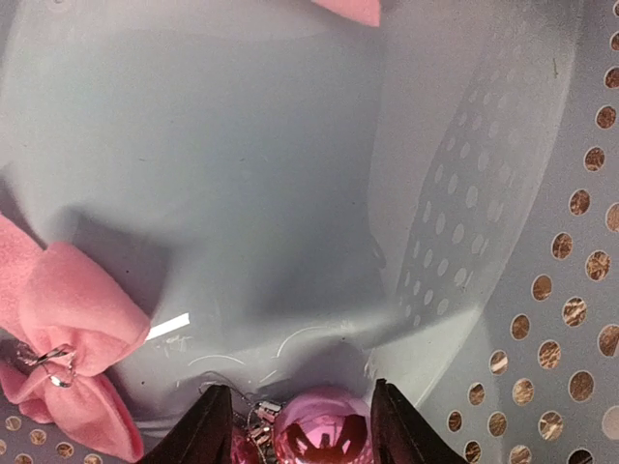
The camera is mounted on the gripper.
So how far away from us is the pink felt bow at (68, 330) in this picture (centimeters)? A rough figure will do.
9 cm
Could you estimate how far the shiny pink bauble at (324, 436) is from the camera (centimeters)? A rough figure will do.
9 cm
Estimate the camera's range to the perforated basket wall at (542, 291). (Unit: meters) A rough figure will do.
0.09 m
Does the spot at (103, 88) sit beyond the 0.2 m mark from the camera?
no
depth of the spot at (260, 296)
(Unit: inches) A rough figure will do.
4 in
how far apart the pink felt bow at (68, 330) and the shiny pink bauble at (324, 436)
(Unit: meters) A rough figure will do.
0.09 m
